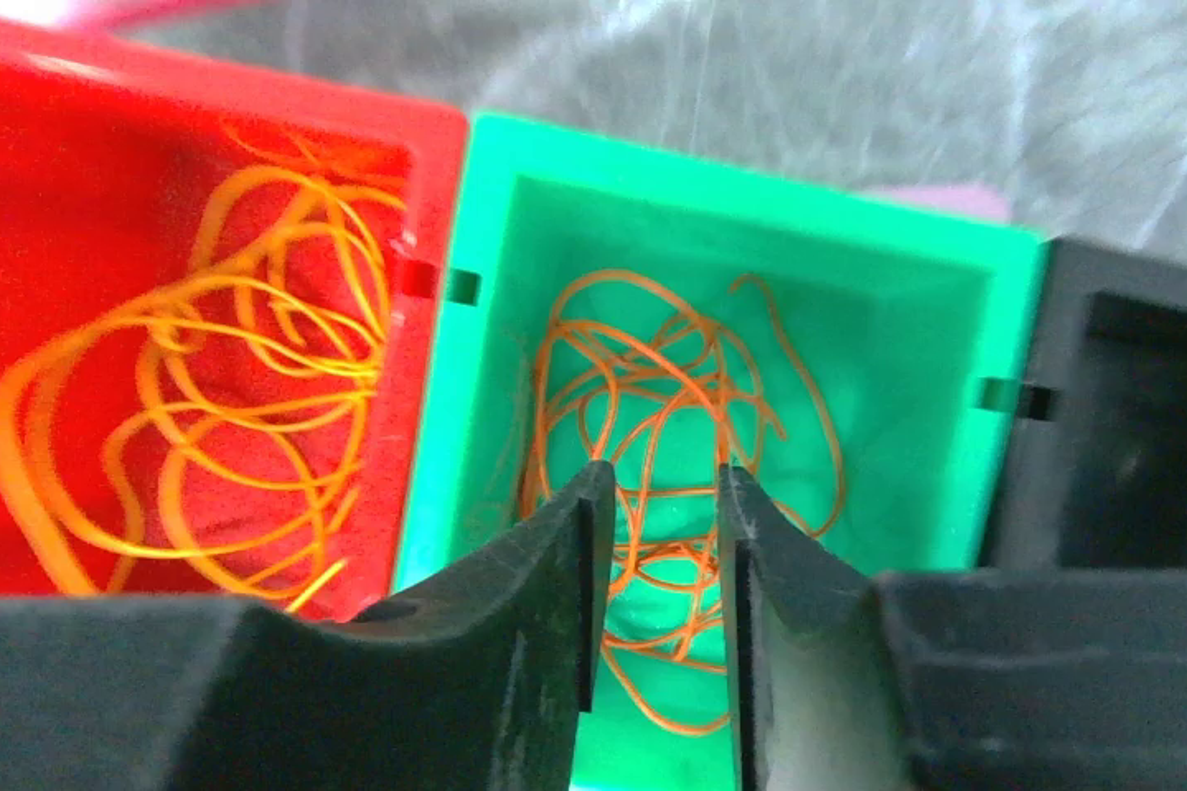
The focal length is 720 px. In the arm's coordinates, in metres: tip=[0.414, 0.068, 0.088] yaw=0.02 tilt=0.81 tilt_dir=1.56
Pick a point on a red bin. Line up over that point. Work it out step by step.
Red bin: pixel (83, 99)
Spot straight below the gripper: (669, 438)
Offset right in the picture ≈ -0.127 m
Offset up in the picture ≈ 0.082 m
Picture right, in the arm's axes = (cos(yaw), sin(yaw)) = (cos(0.02), sin(0.02)) = (1.000, 0.020)
Picture up, in the arm's axes = (-sin(yaw), cos(yaw)) = (-0.020, 1.000)
Move = offset right · picture right + offset up · picture up = -0.127 · (1.000, 0.020) + 0.082 · (-0.020, 1.000) = (-0.129, 0.079) m
Target = tip + move = (0.414, 0.068) + (-0.129, 0.079) = (0.285, 0.147) m
Distance to move = √((-0.129)² + 0.079²) = 0.151 m
Lined up already (within 0.02 m)? 0.151 ≥ 0.02, so no
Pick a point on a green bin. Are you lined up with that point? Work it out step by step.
Green bin: pixel (924, 266)
Spot straight below the gripper: (669, 438)
Offset right in the picture ≈ 0.056 m
Offset up in the picture ≈ 0.046 m
Picture right, in the arm's axes = (cos(yaw), sin(yaw)) = (cos(0.02), sin(0.02)) = (1.000, 0.020)
Picture up, in the arm's axes = (-sin(yaw), cos(yaw)) = (-0.020, 1.000)
Move = offset right · picture right + offset up · picture up = 0.056 · (1.000, 0.020) + 0.046 · (-0.020, 1.000) = (0.055, 0.047) m
Target = tip + move = (0.414, 0.068) + (0.055, 0.047) = (0.469, 0.115) m
Distance to move = √(0.055² + 0.047²) = 0.072 m
Lined up (within 0.02 m)? 0.072 ≥ 0.02, so no
